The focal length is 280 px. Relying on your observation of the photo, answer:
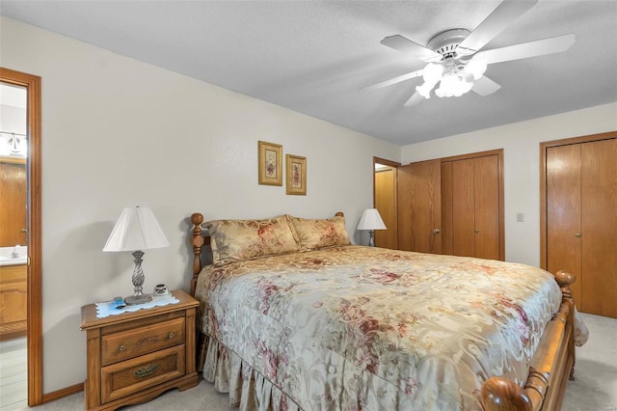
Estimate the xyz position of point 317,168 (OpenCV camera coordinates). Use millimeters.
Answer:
(120, -486, 3615)

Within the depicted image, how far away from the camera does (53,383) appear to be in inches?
71.8

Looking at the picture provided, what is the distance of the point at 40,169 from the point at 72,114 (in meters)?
0.44

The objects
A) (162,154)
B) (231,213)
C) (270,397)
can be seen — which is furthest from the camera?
(231,213)

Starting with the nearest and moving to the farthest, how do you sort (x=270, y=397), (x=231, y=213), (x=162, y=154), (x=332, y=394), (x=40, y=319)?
(x=332, y=394) < (x=270, y=397) < (x=40, y=319) < (x=162, y=154) < (x=231, y=213)

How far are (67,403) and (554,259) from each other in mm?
4991

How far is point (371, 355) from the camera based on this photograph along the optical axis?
3.36 feet

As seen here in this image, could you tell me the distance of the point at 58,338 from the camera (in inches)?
73.0

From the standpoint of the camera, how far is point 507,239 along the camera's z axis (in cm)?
384

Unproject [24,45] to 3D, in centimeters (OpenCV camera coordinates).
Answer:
(-183, -103, 178)

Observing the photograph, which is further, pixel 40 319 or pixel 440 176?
pixel 440 176

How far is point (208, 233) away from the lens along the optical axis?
2535 millimetres

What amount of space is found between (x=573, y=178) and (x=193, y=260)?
441 cm

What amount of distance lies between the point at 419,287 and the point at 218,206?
75.8 inches

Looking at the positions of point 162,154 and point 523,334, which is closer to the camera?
point 523,334

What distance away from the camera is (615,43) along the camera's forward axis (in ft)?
6.46

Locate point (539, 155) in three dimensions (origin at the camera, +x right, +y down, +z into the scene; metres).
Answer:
(2.99, -0.64, 3.57)

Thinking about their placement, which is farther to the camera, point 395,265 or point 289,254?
point 289,254

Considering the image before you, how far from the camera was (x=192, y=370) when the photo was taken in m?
1.95

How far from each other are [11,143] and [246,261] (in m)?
3.05

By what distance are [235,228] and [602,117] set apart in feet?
13.9

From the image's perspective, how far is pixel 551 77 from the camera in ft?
8.11

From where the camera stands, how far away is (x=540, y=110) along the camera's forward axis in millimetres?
3273
